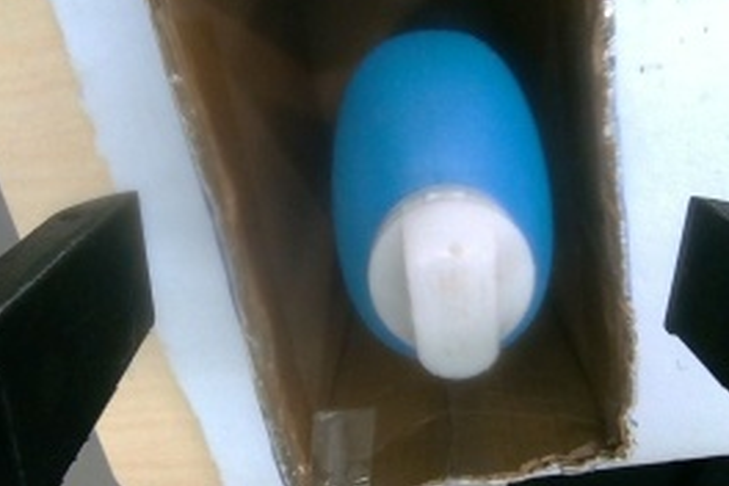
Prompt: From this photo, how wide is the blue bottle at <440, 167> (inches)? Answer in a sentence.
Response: The blue bottle at <440, 167> has a width of 2.0 in.

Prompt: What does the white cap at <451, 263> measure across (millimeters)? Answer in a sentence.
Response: The span of the white cap at <451, 263> from edge to edge is 31 mm.

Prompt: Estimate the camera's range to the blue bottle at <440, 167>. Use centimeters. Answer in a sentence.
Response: Measured from the camera, the blue bottle at <440, 167> is 13.0 cm away.

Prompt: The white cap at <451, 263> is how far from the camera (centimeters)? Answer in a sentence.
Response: The white cap at <451, 263> sits 10.9 cm from the camera.

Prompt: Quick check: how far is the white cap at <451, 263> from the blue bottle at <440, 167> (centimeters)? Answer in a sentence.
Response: The direct distance between the white cap at <451, 263> and the blue bottle at <440, 167> works out to 2.8 cm.

